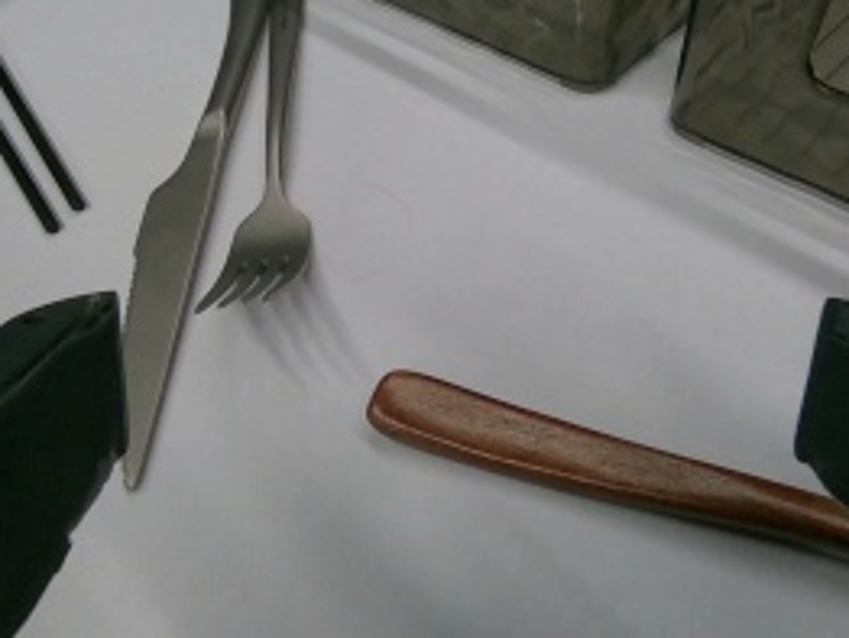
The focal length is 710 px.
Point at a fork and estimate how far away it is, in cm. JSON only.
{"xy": [270, 241], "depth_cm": 20.0}
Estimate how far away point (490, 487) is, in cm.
14.8
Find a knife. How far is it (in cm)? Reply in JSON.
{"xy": [173, 234], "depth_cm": 20.5}
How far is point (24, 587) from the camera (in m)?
0.063
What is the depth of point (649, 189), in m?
0.198
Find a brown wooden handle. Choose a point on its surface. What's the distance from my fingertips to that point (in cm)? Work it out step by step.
Where the fingertips would meet: pixel (443, 303), depth ≈ 11.2 cm
Brown wooden handle: pixel (429, 416), depth ≈ 15.5 cm
Forward = object depth − fingertip depth = 15.5 − 11.2 = 4.3 cm
Right of the fingertips ≈ 0.0 cm
Down from the fingertips ≈ 2.7 cm
Straight-line distance = √(forward² + right² + down²) = √(4.3² + 0.0² + 2.7²) = 5.1 cm
